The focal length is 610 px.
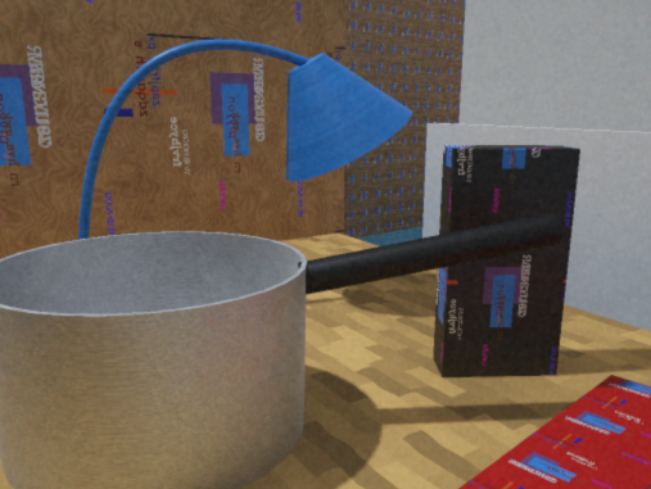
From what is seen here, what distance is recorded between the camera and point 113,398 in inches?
12.01

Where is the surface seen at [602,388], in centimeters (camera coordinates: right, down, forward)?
(19.5, 10.1, 41.6)

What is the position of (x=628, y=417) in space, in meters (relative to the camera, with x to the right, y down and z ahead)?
(0.193, 0.110, 0.375)

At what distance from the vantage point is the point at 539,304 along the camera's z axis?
1.554ft

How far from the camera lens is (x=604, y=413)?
0.380 m

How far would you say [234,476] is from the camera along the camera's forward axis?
34.1cm

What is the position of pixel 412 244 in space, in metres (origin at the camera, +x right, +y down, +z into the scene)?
(0.057, 0.000, 0.393)

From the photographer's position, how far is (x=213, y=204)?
2.988 feet

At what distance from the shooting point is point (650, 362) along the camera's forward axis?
513 mm

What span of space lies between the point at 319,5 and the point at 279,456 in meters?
0.758

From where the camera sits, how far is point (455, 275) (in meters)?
0.466

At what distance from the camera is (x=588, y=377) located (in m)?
0.484

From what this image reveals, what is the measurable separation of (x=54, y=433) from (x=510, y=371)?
13.30 inches

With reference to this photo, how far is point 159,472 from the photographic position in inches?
12.58
